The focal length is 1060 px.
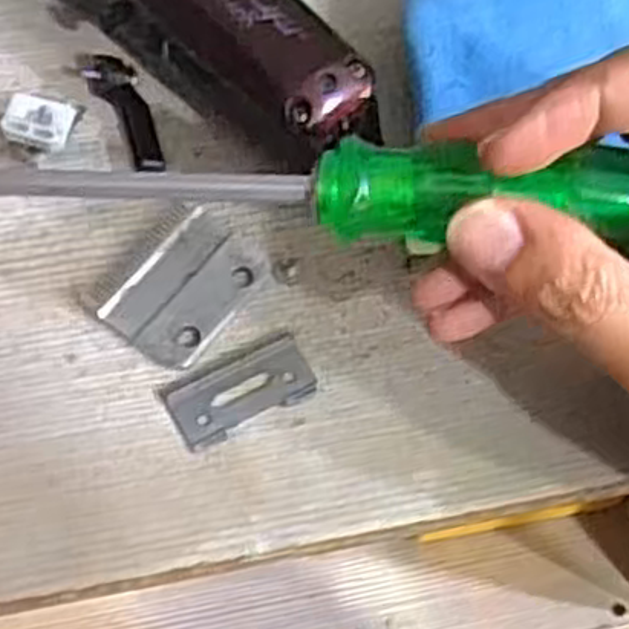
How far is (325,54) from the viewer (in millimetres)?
313

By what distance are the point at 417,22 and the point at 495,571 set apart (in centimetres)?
33.1

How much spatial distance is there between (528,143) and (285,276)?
0.104m

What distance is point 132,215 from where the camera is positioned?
329mm

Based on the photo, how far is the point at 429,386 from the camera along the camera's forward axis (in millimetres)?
305

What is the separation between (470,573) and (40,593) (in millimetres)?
327

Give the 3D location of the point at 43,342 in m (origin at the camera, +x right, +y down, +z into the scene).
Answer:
(-0.078, 0.008, 0.308)

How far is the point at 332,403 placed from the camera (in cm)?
30.1

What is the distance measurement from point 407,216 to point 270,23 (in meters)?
0.091

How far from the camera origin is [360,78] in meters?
0.315

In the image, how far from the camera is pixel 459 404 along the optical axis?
30.1 cm

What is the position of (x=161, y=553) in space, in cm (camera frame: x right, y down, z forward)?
(-4.1, 6.4, 28.1)

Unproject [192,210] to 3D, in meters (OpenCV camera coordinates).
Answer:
(-0.037, -0.031, 0.325)

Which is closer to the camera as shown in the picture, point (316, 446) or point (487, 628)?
point (316, 446)

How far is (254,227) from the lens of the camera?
0.321 m

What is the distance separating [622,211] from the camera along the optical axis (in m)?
0.249

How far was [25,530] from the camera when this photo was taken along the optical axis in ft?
0.929

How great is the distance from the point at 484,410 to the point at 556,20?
116 mm

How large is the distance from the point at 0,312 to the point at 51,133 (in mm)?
57

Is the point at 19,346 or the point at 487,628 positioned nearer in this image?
the point at 19,346
